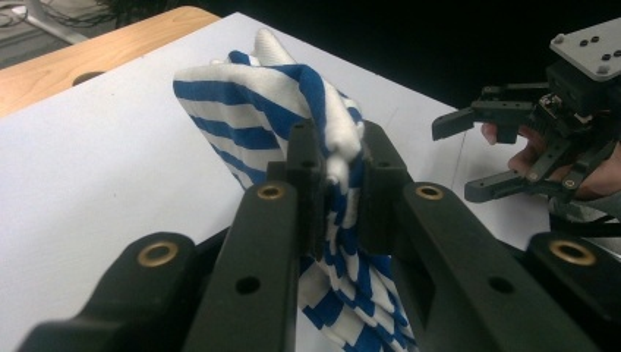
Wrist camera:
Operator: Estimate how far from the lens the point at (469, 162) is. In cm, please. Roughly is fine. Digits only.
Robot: 37
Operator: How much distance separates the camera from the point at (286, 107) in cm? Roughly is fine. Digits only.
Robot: 12
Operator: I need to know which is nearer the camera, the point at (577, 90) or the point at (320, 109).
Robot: point at (320, 109)
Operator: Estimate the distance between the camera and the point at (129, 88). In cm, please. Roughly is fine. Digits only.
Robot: 34
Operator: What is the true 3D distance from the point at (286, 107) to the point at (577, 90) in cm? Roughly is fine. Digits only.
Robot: 23
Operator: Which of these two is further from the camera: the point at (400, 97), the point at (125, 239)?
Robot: point at (400, 97)
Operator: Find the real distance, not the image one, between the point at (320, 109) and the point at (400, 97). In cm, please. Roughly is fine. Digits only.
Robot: 37
